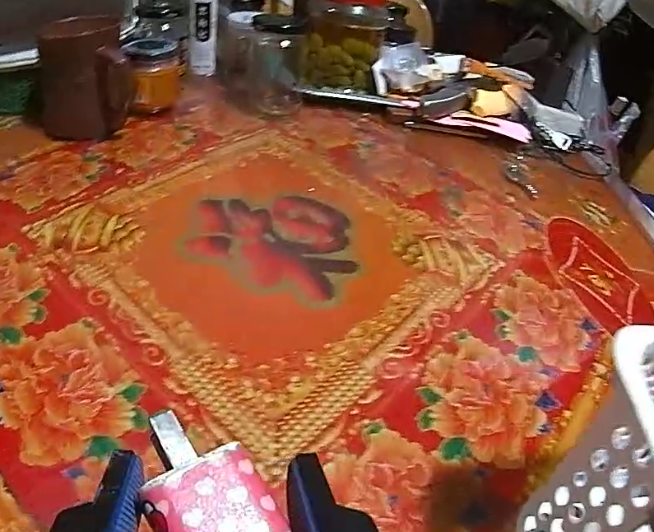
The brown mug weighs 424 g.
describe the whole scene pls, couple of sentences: A table is covered with a red and orange cloth printed with large flowers, gold borders and a big Chinese character in the middle. Along the back are a brown mug, several jars and a pile of odds and ends, and part of a perforated basket shows at the lower right. In the foreground, dark gripper jaws are around a small pink object with white hearts and a metal prong.
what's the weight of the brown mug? 424 g
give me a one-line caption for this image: A gripper holds a small pink item with white hearts and a metal prong over a table covered in a red and orange floral cloth, with jars and clutter at the back.
Estimate the camera's range to the pink polka-dot charger seen at <215, 529>. [mm] Just the number. 101
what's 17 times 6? 102
